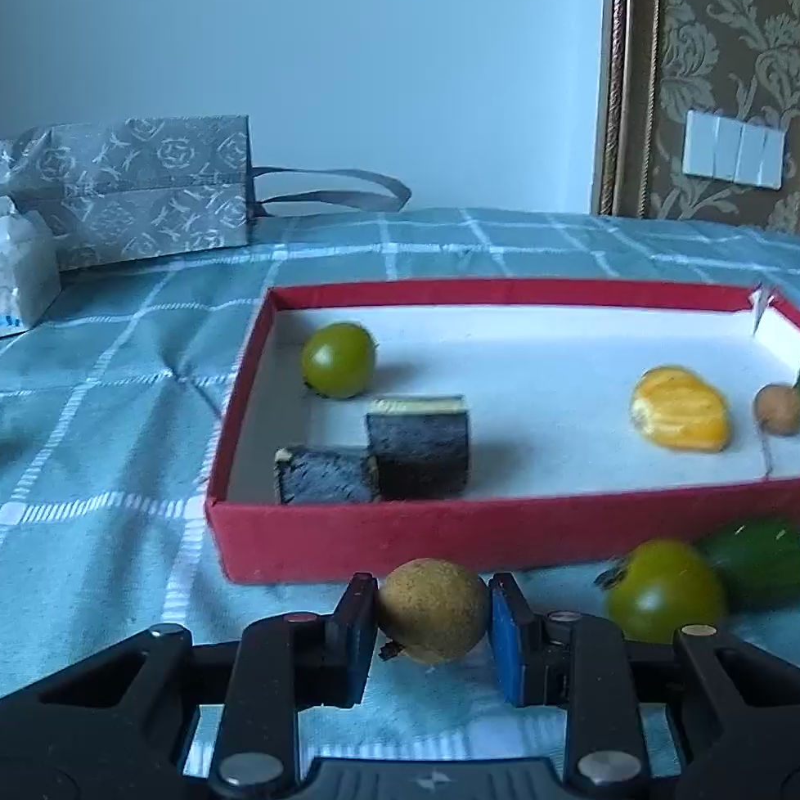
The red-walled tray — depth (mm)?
320
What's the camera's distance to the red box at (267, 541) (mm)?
175
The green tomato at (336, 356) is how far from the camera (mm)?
268
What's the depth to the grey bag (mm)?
449
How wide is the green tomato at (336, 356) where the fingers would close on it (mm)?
33
